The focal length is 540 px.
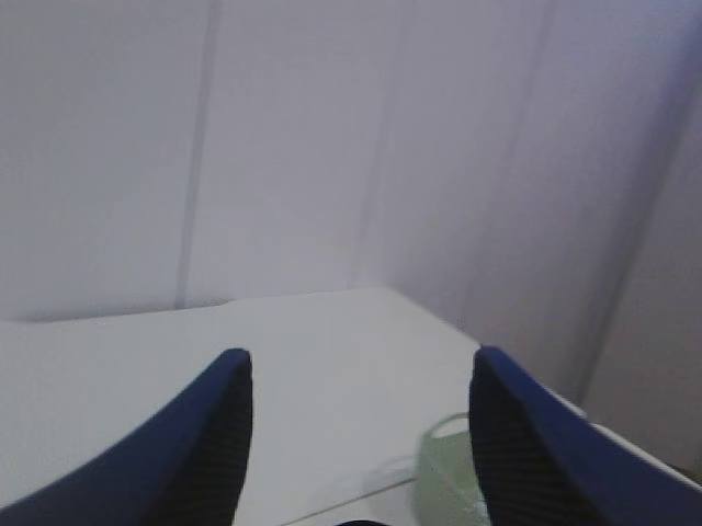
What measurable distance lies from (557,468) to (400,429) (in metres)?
0.49

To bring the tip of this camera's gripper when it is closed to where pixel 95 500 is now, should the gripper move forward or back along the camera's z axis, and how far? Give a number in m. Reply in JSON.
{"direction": "back", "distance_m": 0.054}

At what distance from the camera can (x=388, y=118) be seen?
2.484 ft

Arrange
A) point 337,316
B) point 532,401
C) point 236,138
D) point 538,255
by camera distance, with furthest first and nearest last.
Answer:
1. point 538,255
2. point 337,316
3. point 236,138
4. point 532,401

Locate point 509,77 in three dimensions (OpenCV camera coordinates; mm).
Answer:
(249, -265, 853)

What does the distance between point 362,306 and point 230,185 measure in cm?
28.0

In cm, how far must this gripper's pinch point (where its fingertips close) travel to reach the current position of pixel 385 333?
62.5

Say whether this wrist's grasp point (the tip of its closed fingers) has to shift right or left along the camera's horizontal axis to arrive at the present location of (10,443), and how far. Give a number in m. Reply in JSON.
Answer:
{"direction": "left", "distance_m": 0.280}

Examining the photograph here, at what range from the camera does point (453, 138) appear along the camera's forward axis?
0.84 meters

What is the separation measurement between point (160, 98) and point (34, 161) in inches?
5.53

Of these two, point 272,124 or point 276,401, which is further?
point 272,124

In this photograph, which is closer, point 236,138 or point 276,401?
point 276,401

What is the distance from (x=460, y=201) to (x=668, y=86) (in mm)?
528

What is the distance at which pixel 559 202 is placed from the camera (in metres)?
1.04

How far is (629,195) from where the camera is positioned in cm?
114.2

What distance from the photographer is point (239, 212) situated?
0.68 m

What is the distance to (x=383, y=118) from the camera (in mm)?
752

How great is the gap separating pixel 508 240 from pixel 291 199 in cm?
47.1

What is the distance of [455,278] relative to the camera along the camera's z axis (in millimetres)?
966

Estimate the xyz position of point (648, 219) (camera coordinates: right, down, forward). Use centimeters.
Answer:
(64.0, -5.5, 117.0)

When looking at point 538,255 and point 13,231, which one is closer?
point 13,231

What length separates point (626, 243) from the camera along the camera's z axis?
1.21 metres

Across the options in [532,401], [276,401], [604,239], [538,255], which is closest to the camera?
[532,401]

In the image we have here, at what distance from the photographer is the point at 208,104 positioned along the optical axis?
0.61 metres

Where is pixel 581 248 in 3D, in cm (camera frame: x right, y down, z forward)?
(48.2, 0.6, 113.3)

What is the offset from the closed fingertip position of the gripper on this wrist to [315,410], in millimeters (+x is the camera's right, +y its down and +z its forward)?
(-38, 135, 426)

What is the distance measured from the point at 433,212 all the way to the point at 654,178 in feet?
1.92
